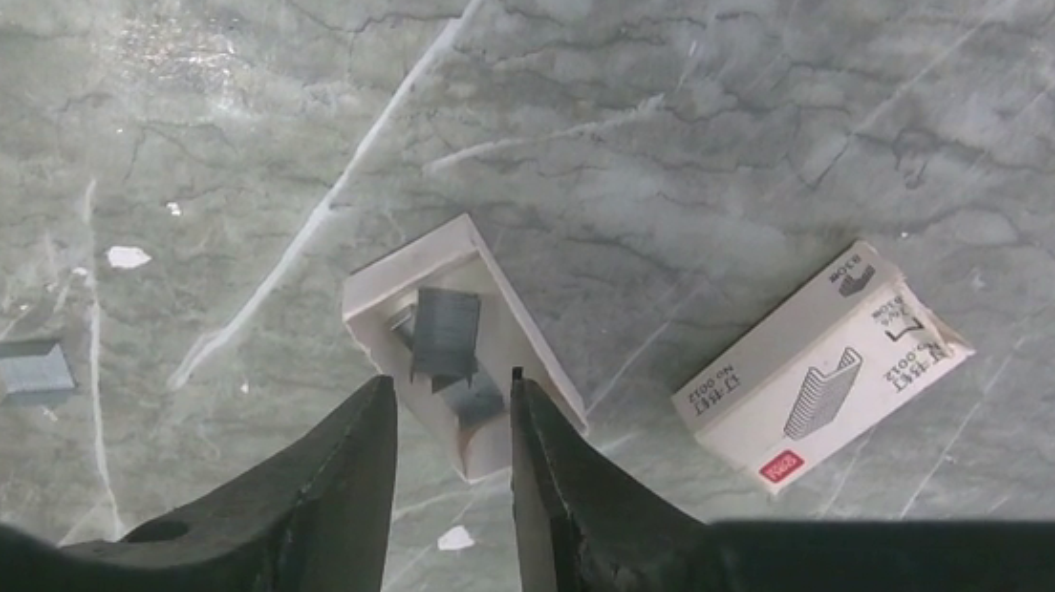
Prompt: Is the width of the box at (853,344) above 43 millimeters?
Options: Yes | No
Response: No

Prompt: Please, the length of the box at (853,344)?
Options: 253 millimeters | 148 millimeters | 87 millimeters | 51 millimeters
Response: 51 millimeters

Prompt: Could you estimate how far the box at (853,344) is from the camera?
Options: 274 millimeters | 83 millimeters | 151 millimeters
Response: 151 millimeters

